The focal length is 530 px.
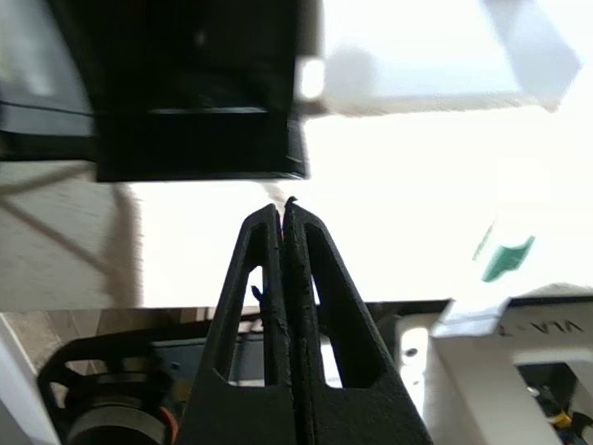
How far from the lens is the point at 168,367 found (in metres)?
0.43

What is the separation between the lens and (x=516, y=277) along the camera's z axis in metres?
0.33

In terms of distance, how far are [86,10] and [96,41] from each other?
0.46 inches

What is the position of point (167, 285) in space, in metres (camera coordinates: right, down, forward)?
(-0.078, 0.038, 0.312)

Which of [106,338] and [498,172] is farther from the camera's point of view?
[106,338]

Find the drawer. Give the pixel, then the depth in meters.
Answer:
[196,137], 0.218 meters

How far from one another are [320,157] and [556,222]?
0.14 meters

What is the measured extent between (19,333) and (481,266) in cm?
63.0

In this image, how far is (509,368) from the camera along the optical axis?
1.251 feet

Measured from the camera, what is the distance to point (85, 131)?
0.746 ft

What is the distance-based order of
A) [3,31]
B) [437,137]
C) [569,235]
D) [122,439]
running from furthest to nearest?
1. [122,439]
2. [569,235]
3. [437,137]
4. [3,31]

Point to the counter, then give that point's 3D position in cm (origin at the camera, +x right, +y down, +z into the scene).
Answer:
(42, 235), at (-14.3, 0.7, 28.5)

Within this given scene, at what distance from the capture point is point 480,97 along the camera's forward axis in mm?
256

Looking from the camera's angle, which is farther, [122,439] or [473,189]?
[122,439]

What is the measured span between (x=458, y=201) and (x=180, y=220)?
0.15 metres

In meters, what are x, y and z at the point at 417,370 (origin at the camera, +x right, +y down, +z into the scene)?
(0.097, 0.120, 0.436)

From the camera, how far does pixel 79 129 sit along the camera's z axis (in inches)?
8.92

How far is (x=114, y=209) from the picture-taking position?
278 mm

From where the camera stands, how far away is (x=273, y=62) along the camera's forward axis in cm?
21.9
